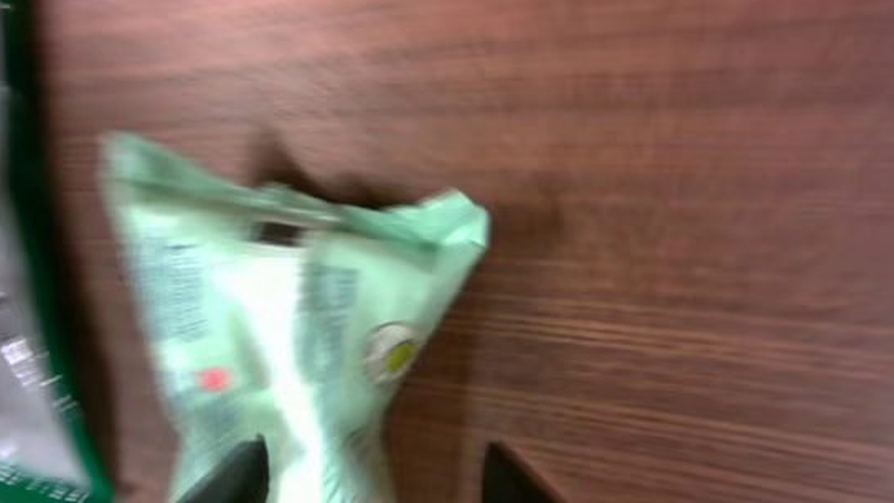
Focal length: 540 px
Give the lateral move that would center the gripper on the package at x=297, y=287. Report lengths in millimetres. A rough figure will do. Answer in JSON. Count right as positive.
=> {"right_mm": -14}
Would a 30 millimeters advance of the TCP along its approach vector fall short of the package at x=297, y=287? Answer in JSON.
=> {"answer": false}
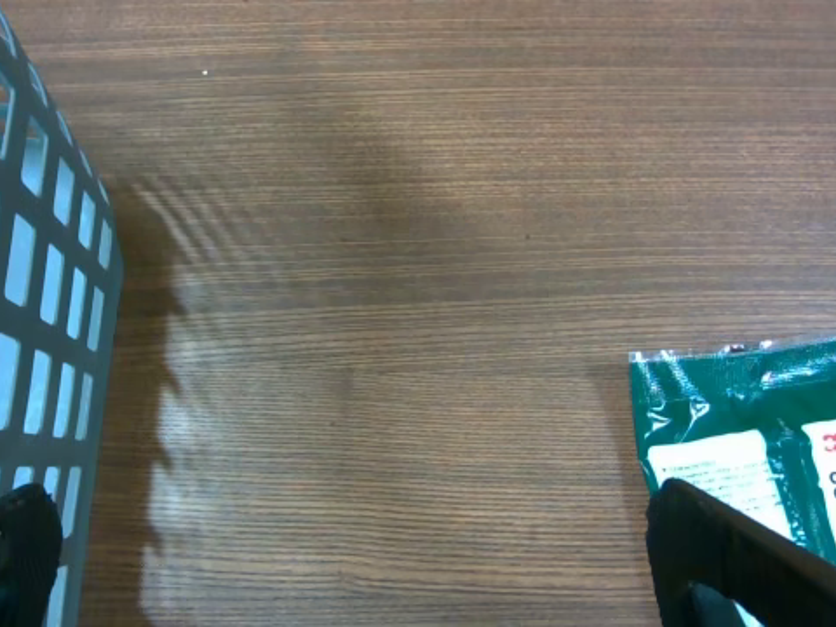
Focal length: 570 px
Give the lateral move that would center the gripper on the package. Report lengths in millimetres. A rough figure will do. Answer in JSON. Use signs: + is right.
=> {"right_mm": 199}
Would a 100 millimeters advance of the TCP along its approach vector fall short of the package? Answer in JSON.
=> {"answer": true}
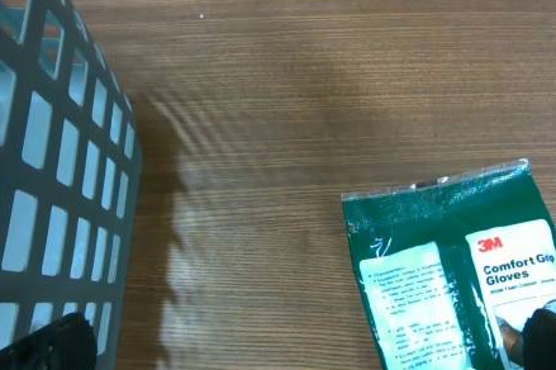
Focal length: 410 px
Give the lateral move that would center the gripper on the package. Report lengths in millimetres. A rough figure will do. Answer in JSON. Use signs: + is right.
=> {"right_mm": 94}
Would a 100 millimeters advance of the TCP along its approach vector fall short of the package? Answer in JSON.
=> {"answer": true}
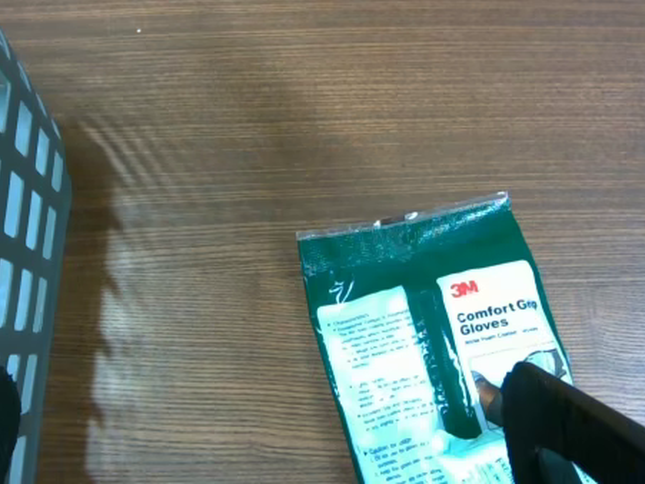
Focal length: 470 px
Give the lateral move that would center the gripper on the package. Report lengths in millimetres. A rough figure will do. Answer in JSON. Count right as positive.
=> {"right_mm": 94}
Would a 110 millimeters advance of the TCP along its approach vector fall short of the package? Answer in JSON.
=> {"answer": true}
